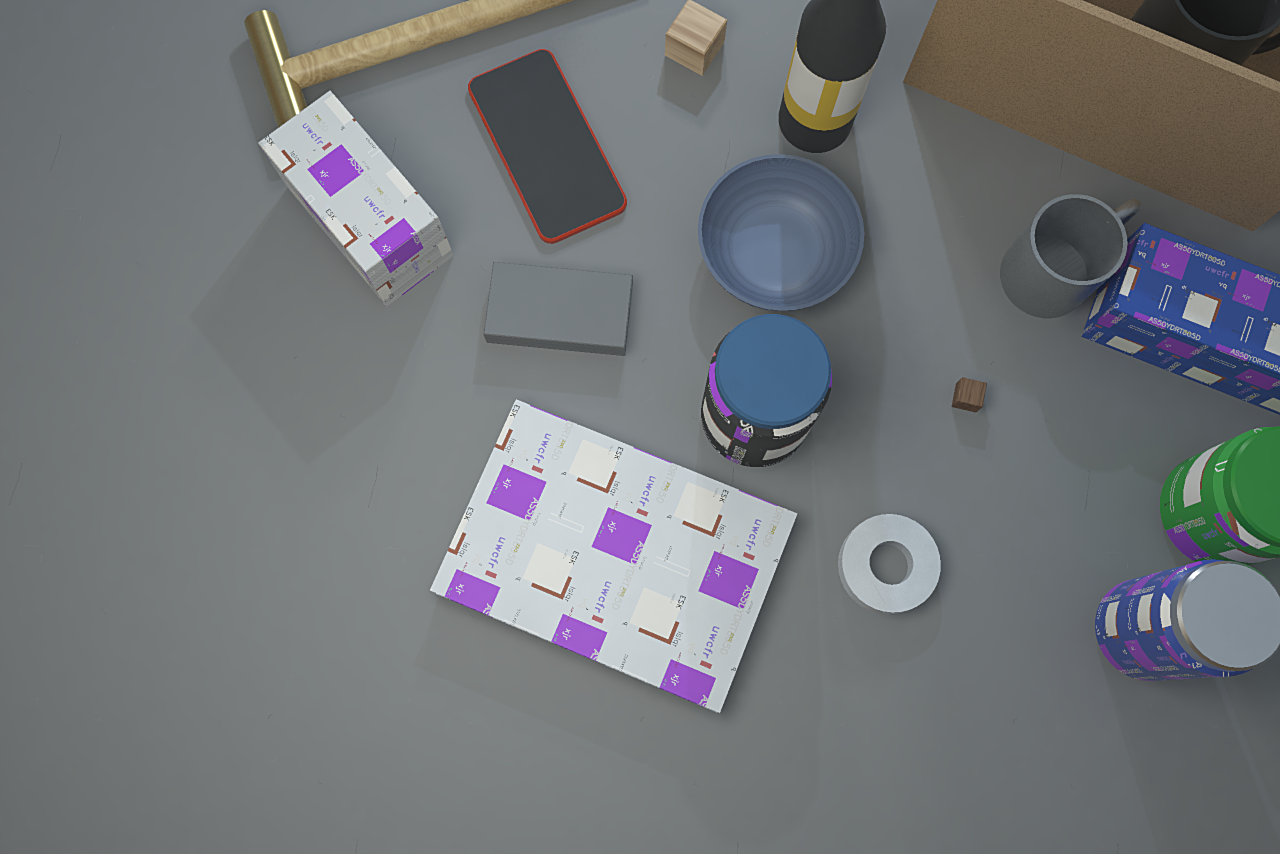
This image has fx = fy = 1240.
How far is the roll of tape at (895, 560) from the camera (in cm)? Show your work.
Real size ≈ 7.4 cm
Endpoints: (843, 583), (935, 544)
Apparent size = √((935 − 843)² + (583 − 544)²) = 100 px
Distance = focal length × real size / apparent size = 1240 × 7.4 / 100 = 91.8 cm
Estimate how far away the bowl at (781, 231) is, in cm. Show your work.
Real size ≈ 12.4 cm
Endpoints: (708, 268), (853, 196)
Apparent size = √((853 − 708)² + (268 − 196)²) = 162 px
Distance = focal length × real size / apparent size = 1240 × 12.4 / 162 = 94.9 cm
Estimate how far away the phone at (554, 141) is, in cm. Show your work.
Real size ≈ 7.4 cm
Endpoints: (505, 166), (588, 124)
Apparent size = √((588 − 505)² + (166 − 124)²) = 93 px
Distance = focal length × real size / apparent size = 1240 × 7.4 / 93 = 98.7 cm
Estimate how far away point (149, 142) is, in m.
0.990
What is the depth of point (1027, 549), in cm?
91.9
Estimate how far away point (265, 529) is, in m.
0.920
